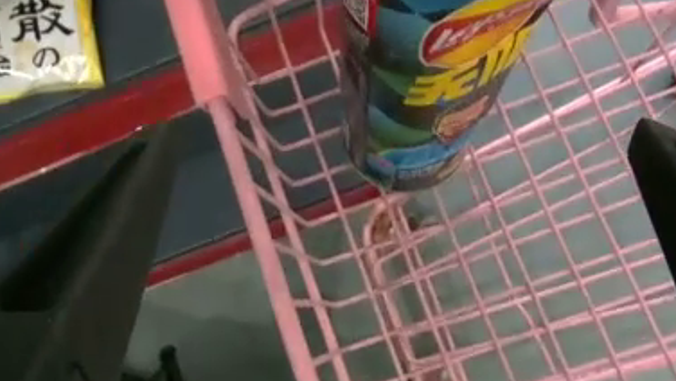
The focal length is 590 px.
Input: how far away is the spot at [392, 169] from the camera in this shot
Output: 266 millimetres
Input: How much distance separates the camera from the spot at [360, 317]?
Output: 929 millimetres
Input: please estimate depth for the spot at [33, 115]
Output: 453 millimetres
Input: How far would I have to move to get from the can @ [462, 8] to the spot at [231, 295] in a straight line?
Output: 843 millimetres
Input: In three-dimensional space, how far apart are the spot at [33, 115] and the spot at [392, 169]?
Output: 321 millimetres
Input: which one is more distant the can @ [462, 8] or the spot at [213, 266]
Output: the spot at [213, 266]
